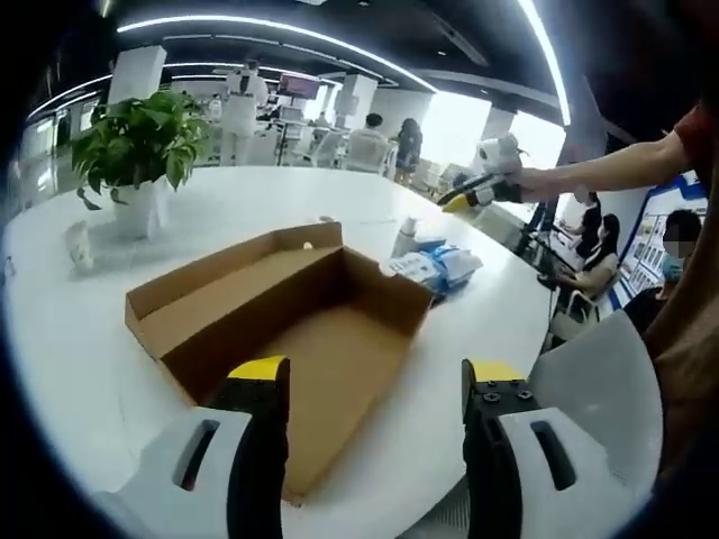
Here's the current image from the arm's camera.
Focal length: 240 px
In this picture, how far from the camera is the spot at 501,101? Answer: 3.701 meters
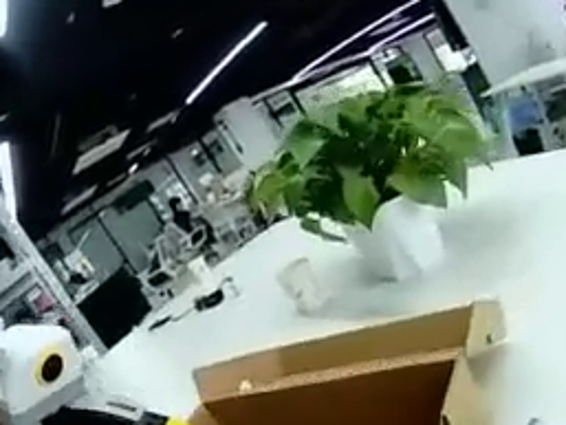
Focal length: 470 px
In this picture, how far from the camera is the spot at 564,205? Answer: 0.670 meters
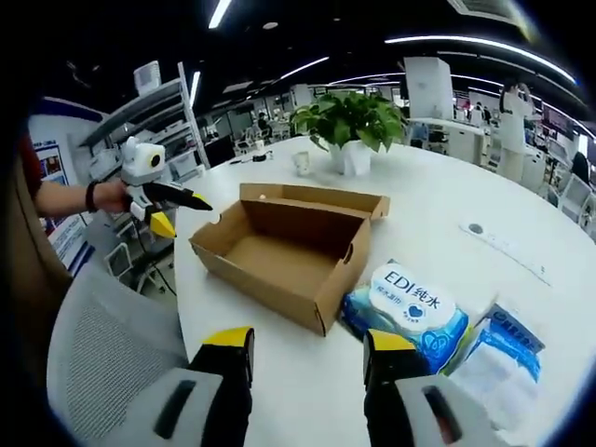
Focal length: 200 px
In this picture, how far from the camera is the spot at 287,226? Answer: 0.386 meters
